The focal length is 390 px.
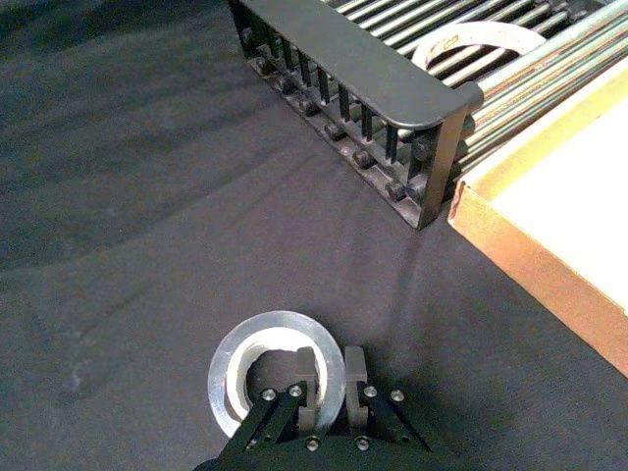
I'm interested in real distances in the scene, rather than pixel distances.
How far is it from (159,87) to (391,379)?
298 millimetres

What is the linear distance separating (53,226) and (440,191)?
252 millimetres

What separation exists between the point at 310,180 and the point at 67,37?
33.4 centimetres

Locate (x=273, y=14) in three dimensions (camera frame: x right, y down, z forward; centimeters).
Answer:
(-2.3, -12.0, 20.3)

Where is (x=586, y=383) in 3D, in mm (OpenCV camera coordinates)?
(121, 64, 171)

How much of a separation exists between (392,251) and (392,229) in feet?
0.050

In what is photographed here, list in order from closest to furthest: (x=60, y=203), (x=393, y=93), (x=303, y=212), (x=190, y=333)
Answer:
1. (x=393, y=93)
2. (x=190, y=333)
3. (x=303, y=212)
4. (x=60, y=203)

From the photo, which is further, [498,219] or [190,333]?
[190,333]

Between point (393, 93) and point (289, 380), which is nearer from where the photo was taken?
point (393, 93)

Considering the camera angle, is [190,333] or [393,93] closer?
[393,93]

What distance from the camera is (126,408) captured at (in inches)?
7.57

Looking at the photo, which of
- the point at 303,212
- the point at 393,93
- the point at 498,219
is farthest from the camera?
the point at 303,212

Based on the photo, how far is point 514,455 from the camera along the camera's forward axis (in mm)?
161

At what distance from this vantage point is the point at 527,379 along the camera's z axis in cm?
17.5

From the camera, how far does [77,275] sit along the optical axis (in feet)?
0.783

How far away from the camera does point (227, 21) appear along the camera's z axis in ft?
1.214

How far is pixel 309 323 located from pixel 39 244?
0.652ft

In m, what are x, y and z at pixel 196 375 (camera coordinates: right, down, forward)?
(-0.061, 0.068, 0.196)

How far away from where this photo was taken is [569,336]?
0.598 ft

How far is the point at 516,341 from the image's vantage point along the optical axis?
184 millimetres

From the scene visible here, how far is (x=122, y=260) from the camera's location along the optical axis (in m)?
0.240

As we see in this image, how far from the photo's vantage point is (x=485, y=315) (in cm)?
19.2

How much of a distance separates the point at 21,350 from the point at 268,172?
0.587 feet
